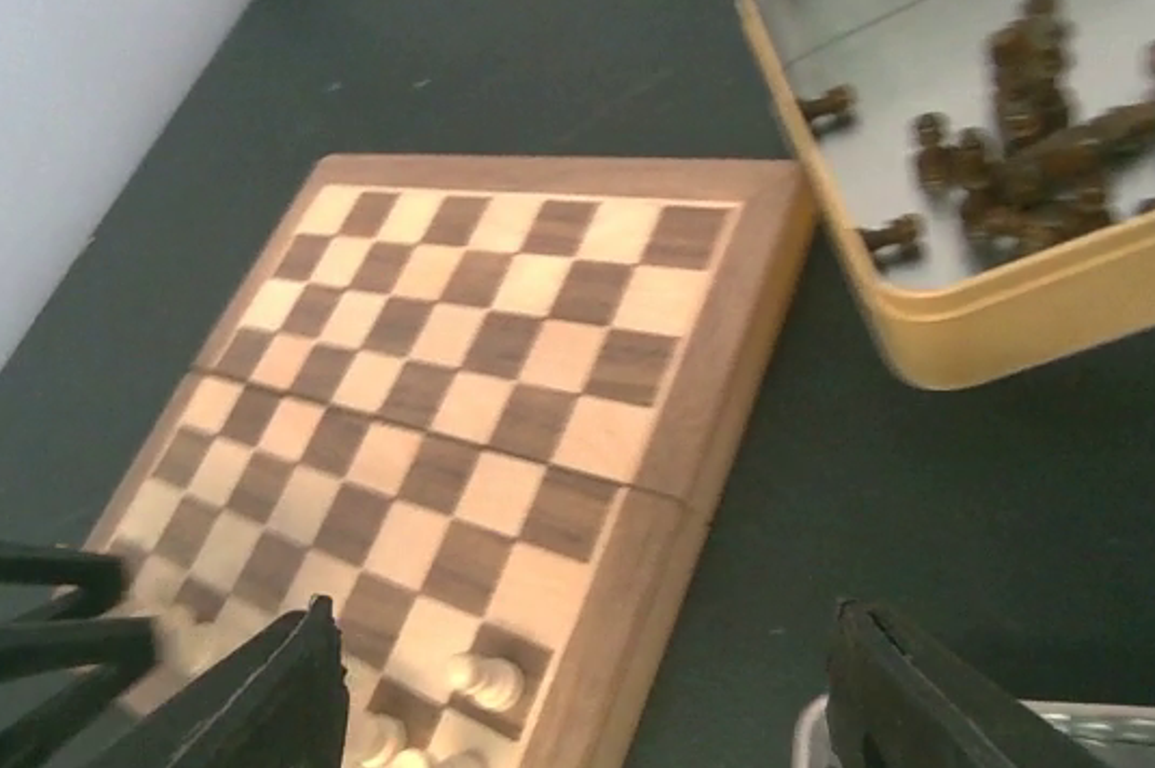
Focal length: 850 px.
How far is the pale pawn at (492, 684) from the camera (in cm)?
26.8
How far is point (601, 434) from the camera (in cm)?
30.2
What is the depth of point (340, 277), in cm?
42.1
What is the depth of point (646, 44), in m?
0.445
